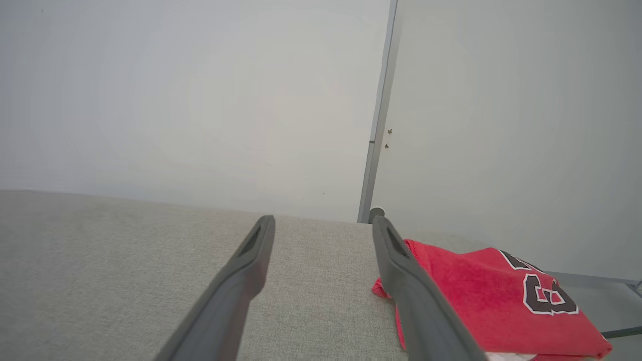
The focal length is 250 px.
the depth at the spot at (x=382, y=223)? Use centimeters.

Depth: 9.8 cm.

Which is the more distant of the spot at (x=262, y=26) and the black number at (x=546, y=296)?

Probably the spot at (x=262, y=26).

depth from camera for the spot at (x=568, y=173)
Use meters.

It's 0.573 m away.

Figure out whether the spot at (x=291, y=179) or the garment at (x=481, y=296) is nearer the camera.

It's the garment at (x=481, y=296).

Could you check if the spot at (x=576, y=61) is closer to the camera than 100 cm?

Yes.

